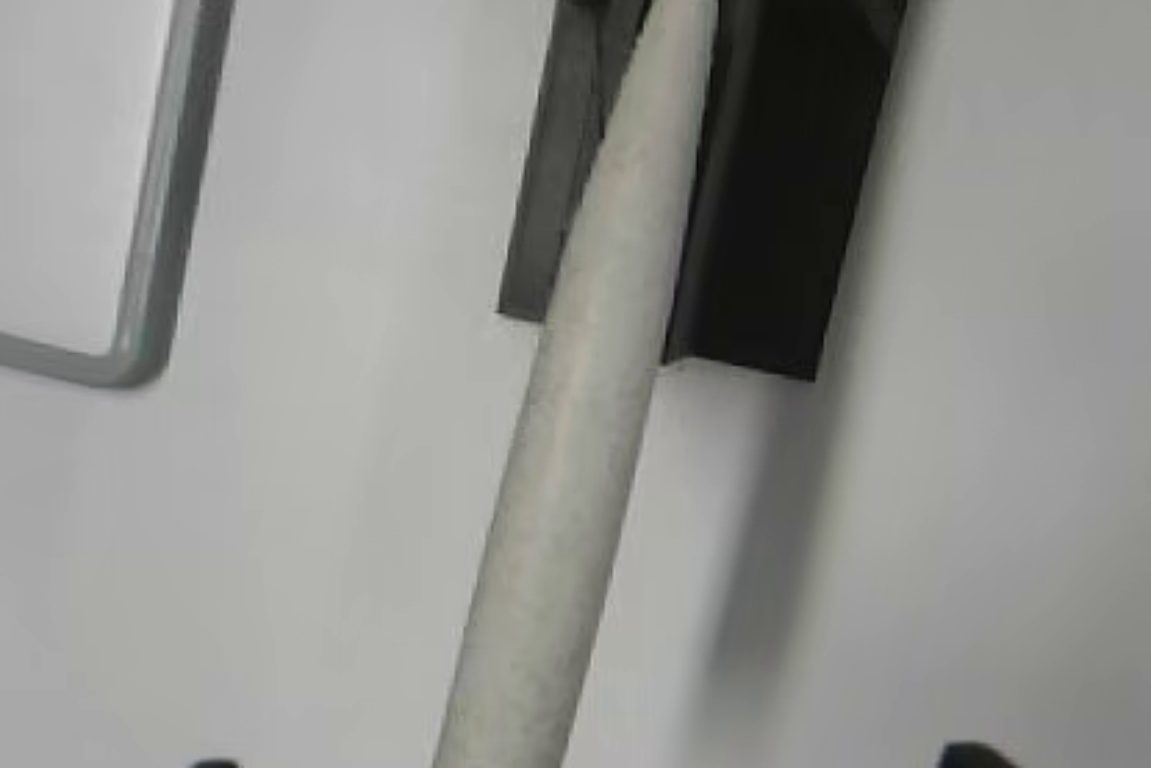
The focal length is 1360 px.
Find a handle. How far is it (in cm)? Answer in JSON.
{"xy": [578, 444], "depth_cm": 18.7}
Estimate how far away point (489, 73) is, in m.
0.317
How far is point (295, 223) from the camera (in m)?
0.327
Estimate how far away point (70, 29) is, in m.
0.319
